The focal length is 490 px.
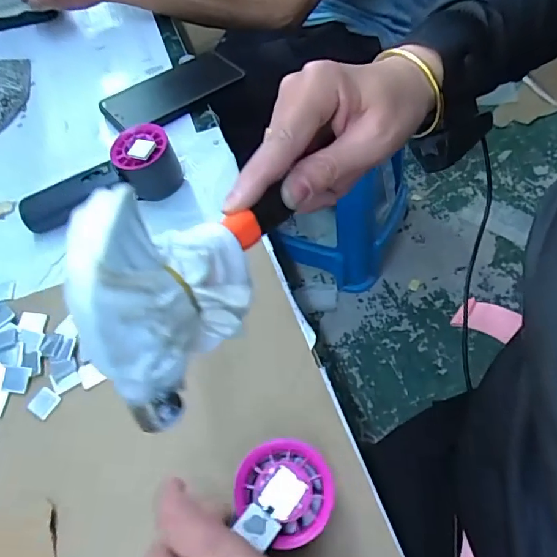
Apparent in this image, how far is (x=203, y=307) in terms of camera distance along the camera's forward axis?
22.4 cm

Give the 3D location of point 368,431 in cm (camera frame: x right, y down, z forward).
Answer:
(19.2, 32.8, 106.3)

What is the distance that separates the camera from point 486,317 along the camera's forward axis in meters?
0.428

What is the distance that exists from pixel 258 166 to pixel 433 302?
1.042 metres

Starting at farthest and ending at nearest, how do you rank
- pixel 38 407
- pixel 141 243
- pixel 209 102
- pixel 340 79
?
1. pixel 209 102
2. pixel 38 407
3. pixel 340 79
4. pixel 141 243

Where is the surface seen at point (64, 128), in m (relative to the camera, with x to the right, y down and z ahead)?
(-0.256, -0.180, 0.578)

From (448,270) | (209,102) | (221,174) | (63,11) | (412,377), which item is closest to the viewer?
(221,174)

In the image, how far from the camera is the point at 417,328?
1192 millimetres

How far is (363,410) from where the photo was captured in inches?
43.26

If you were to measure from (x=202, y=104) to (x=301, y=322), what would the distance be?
311 mm

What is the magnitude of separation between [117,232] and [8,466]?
0.261 metres

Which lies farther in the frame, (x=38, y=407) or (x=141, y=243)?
(x=38, y=407)

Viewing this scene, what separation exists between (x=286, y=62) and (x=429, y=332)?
0.705 meters

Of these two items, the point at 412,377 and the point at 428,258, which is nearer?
the point at 412,377

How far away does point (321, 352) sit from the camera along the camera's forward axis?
1.179 m

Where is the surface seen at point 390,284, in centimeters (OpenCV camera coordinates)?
(28.7, 1.6, 126.1)

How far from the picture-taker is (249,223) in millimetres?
261

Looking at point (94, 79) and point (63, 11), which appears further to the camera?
point (63, 11)

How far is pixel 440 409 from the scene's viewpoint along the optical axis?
1.723 ft

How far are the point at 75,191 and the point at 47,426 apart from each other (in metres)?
0.220

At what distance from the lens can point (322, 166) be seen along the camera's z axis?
277mm

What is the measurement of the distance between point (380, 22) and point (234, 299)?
2.348ft

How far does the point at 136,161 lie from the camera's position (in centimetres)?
44.9
